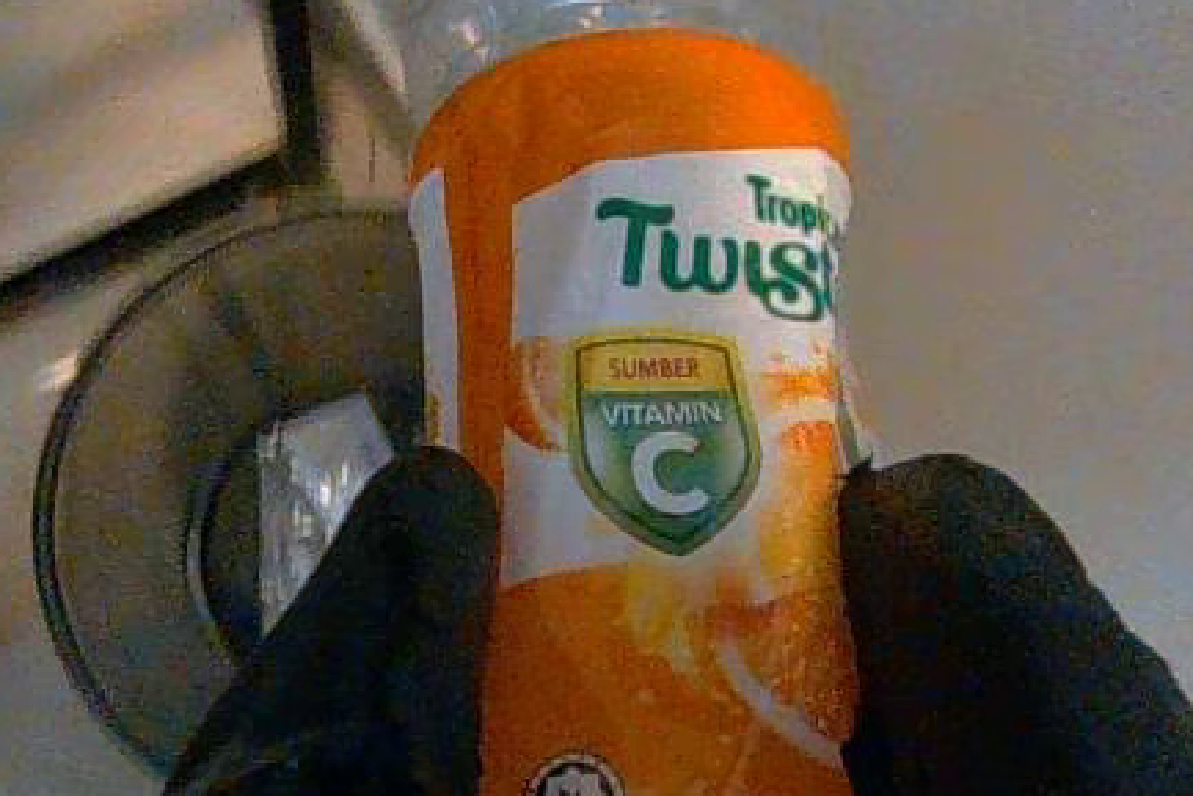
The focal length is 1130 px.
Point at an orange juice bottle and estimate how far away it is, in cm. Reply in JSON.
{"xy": [629, 205], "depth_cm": 10.8}
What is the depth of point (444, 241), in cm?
12.0
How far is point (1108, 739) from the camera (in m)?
0.063
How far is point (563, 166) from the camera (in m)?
0.111
